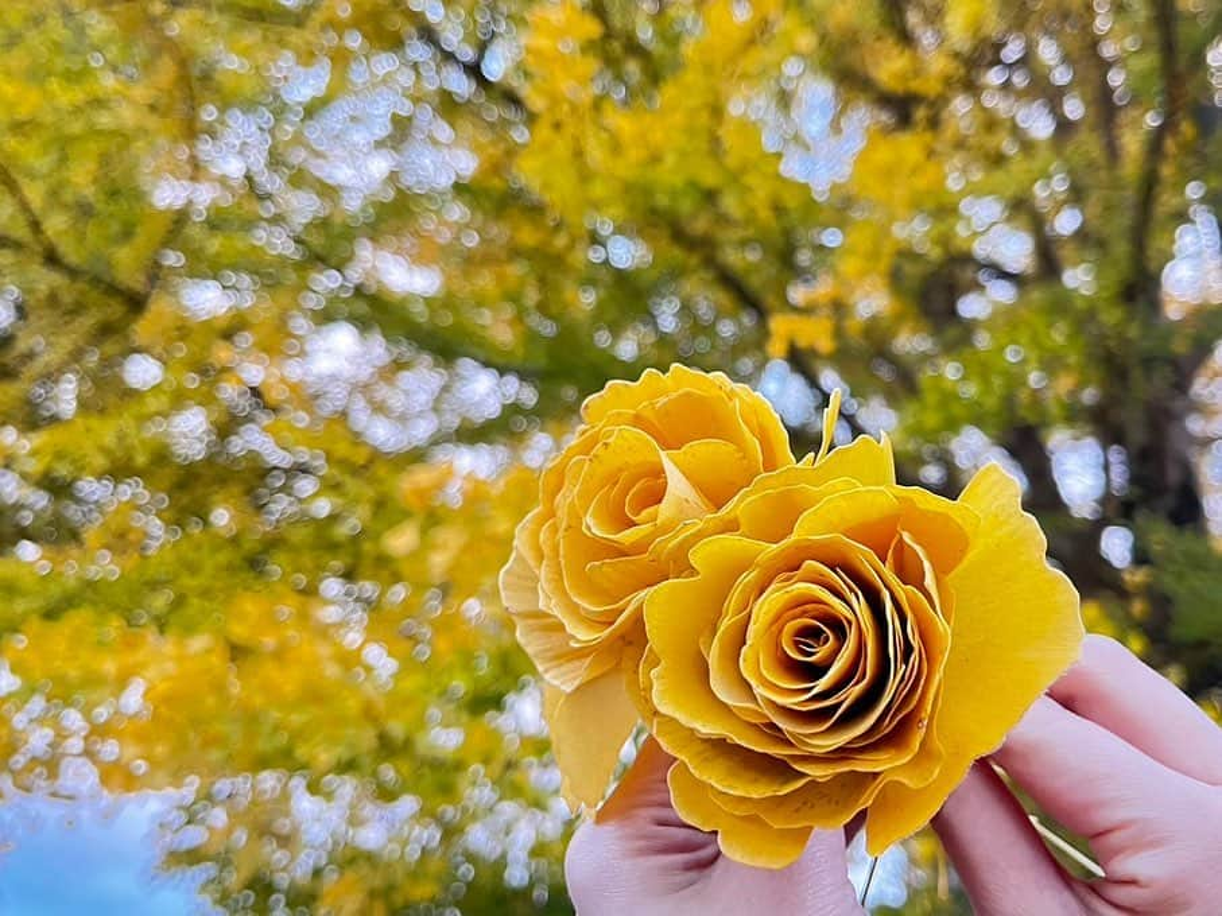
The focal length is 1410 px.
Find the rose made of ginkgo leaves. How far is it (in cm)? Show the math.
Pixel: (623, 543)
Opposite edges: (566, 790), (691, 369)
Size in pixels = sqrt((691 - 566)**2 + (790 - 369)**2) = 439 px
Actual size ~ 10.5 cm
Depth = focal length * actual size / size in pixels = 1410 * 10.5 / 439 = 33.7 cm
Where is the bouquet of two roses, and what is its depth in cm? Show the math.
Pixel: (776, 616)
Opposite edges: (518, 535), (1035, 697)
Size in pixels = sqrt((1035 - 518)**2 + (697 - 535)**2) = 542 px
Actual size ~ 11.9 cm
Depth = focal length * actual size / size in pixels = 1410 * 11.9 / 542 = 31.0 cm
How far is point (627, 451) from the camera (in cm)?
33.7
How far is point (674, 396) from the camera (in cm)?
34.5
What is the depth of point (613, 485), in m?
0.336
